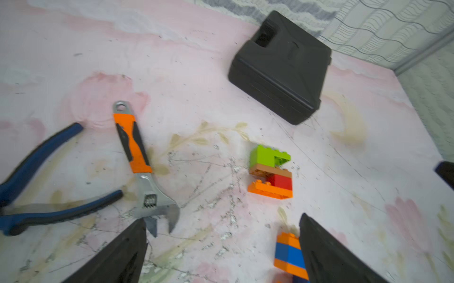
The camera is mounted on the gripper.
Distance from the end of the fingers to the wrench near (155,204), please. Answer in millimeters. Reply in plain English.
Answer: Right now, the wrench near (155,204) is 149 millimeters from the gripper tips.
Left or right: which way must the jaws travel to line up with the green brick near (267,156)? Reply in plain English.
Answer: From the hand's current position, the green brick near (267,156) is to the right.
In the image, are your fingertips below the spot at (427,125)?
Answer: Yes.
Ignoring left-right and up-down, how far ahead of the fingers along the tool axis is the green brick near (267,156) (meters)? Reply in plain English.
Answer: Counting only the direction the gripper points, the green brick near (267,156) is ahead of the jaw tips by 0.159 meters.
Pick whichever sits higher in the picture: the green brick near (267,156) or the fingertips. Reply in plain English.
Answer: In the picture, the green brick near (267,156) appears higher than the fingertips.
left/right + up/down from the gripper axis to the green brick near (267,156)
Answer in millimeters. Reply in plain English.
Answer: The in-plane displacement from the gripper axis to the green brick near (267,156) amounts to 72 millimeters right and 57 millimeters down.
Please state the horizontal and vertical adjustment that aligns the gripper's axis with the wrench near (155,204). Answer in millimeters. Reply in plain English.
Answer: The alignment correction needed for the wrench near (155,204) in the tool frame is 90 millimeters left and 81 millimeters down.
